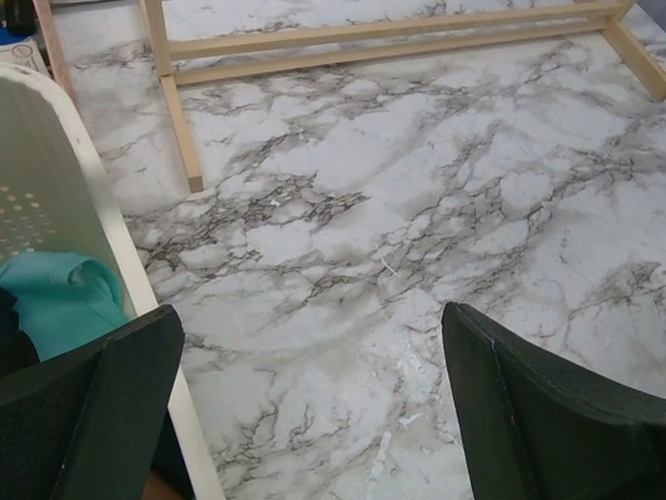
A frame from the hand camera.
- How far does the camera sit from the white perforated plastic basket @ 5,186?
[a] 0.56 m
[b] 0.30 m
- [b] 0.30 m
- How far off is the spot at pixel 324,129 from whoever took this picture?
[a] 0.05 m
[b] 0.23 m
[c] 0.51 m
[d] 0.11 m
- [c] 0.51 m
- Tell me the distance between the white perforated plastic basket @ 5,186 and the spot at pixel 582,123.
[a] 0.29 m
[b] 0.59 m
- [b] 0.59 m
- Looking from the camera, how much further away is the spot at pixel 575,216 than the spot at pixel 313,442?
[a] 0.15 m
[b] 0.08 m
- [a] 0.15 m
